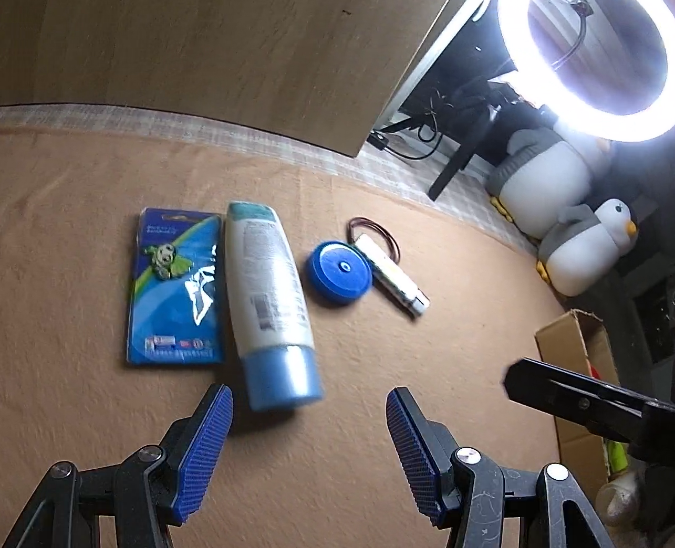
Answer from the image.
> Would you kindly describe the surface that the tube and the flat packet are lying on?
They are lying on a flat surface with a plain brown covering.
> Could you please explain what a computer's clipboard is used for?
A clipboard temporarily stores copied or cut data so that it can be pasted elsewhere.
> what is the distance from camera to the cardboard box near (576, 345) minus the distance to the blue blister card near (175, 288)
Use inches. No need to be exact. Write numbers in words.
five inches
> depth from camera for the spot near (394, 274)
Use inches. No need to be exact. Write numbers in words.
ten inches
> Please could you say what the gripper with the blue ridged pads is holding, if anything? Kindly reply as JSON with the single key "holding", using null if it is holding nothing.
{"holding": null}
> Can you measure the blue blister card near (175, 288) to the point at (89, 402)? Use inches. No need to be exact. Write numbers in words.
three inches
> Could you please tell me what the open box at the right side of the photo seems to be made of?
It seems to be made of cardboard.
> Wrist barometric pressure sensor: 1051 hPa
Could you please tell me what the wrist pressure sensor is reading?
The wrist barometric pressure sensor is reading 1051 hPa.
